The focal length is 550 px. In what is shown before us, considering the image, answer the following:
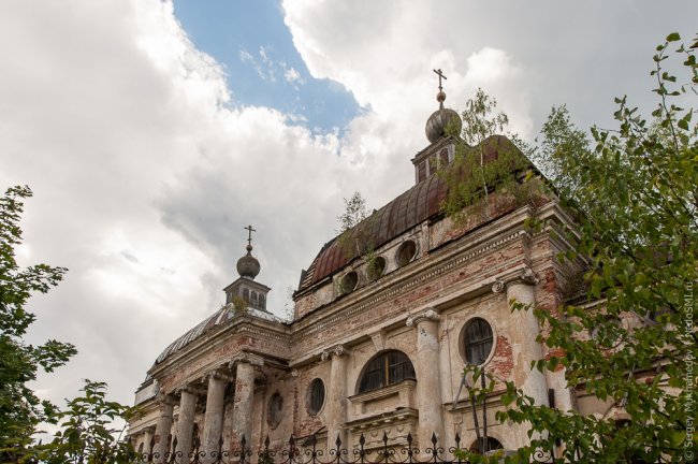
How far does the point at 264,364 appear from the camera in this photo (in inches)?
681

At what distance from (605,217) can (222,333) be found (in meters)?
14.4

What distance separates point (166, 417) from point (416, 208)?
39.0 ft

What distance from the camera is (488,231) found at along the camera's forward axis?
13039mm

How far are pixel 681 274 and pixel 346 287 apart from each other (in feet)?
46.5

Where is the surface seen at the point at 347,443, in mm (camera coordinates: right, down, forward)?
(-43, 5649, 14781)

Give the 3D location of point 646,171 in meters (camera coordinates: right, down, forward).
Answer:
(2.71, -0.55, 5.02)

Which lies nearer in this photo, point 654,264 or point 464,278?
point 654,264

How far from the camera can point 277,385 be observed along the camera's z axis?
709 inches

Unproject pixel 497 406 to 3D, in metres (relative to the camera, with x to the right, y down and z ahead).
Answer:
(3.17, 3.72, 11.77)

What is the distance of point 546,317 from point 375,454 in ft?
35.6

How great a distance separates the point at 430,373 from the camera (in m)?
13.1

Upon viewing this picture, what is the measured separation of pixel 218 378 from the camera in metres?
17.4

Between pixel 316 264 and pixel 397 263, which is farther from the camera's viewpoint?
pixel 316 264

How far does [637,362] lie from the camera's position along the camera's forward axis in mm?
4238

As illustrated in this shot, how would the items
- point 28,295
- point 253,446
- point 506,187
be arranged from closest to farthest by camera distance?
point 28,295
point 506,187
point 253,446

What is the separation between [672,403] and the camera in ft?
13.0

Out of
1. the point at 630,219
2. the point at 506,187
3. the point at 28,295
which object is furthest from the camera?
the point at 506,187

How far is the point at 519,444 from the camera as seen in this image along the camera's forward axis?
11.1m

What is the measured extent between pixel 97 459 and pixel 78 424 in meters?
0.29

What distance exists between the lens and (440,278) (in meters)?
13.9

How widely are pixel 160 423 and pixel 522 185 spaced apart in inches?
596
